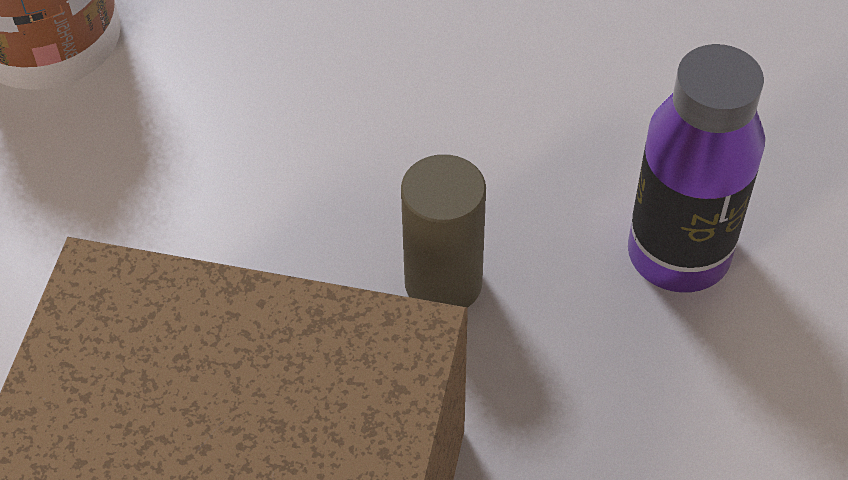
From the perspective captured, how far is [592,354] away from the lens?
0.57 m

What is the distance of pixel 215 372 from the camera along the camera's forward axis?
1.535 ft

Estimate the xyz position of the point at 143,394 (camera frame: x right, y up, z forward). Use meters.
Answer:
(-0.089, -0.049, 0.463)

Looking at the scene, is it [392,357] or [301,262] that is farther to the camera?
[301,262]

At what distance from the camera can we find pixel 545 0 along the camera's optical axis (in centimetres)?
68.0

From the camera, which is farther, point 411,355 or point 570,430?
point 570,430

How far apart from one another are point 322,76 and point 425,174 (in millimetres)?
131

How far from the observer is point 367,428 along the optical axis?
0.46m

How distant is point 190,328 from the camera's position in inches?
18.79

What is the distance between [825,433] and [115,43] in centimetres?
35.2

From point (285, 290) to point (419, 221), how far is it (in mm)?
71

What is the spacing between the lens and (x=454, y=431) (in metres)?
0.51

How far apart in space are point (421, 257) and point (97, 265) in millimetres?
125

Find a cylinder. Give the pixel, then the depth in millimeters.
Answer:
[443,230], 535 millimeters

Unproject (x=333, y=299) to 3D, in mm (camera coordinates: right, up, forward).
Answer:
(-30, -20, 483)

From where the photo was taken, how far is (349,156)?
24.79 inches

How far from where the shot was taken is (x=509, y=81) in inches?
25.69
